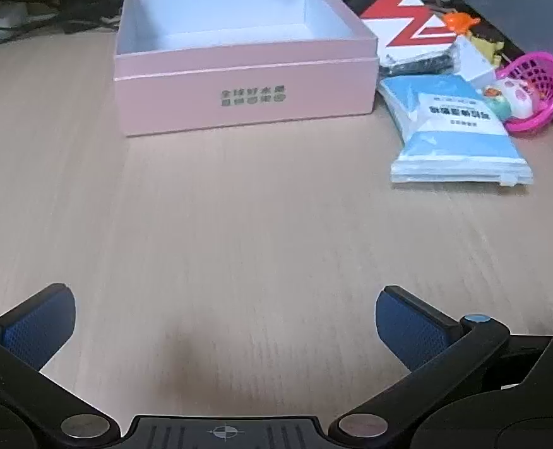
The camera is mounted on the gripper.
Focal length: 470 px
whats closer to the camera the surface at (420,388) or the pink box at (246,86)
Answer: It looks like the surface at (420,388) is nearer.
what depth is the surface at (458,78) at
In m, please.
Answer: Close to 0.348 m.
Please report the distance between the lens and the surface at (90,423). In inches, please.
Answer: 2.5 in, roughly.
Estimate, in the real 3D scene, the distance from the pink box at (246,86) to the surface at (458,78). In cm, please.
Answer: About 17.1 cm.
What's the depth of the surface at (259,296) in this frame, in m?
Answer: I'd say 0.248 m.
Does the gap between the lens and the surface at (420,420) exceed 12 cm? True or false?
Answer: False.
